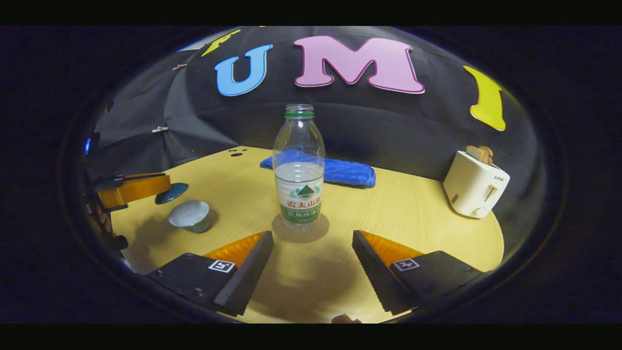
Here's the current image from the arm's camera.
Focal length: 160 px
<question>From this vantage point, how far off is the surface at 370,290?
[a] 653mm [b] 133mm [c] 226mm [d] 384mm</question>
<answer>b</answer>
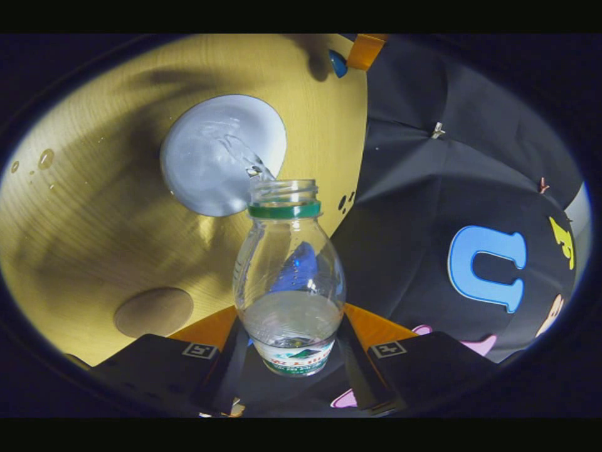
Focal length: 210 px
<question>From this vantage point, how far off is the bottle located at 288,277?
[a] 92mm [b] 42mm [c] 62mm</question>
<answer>a</answer>
